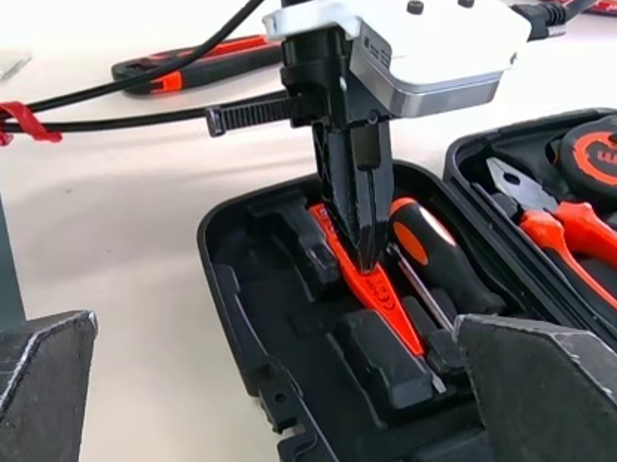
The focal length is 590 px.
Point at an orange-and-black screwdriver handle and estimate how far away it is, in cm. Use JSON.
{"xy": [425, 241], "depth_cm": 28.6}
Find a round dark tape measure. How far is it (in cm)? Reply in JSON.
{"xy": [610, 167], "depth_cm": 30.7}
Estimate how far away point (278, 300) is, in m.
0.28
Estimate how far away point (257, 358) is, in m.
0.25
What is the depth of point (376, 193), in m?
0.26
